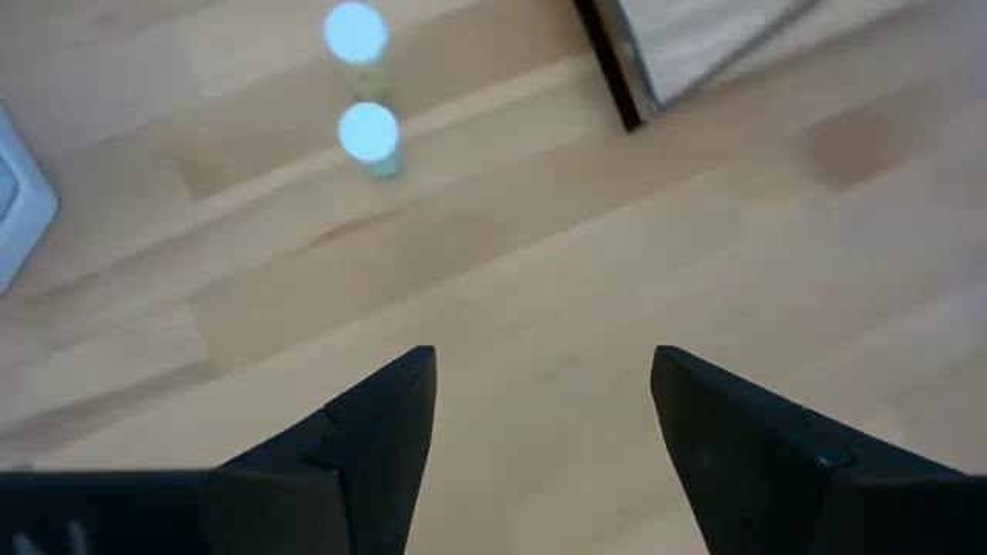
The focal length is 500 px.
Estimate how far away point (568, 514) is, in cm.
30.4
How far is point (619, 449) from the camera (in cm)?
30.7
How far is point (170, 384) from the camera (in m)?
0.273
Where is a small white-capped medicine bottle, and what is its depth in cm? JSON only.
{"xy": [358, 36], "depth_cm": 21.9}
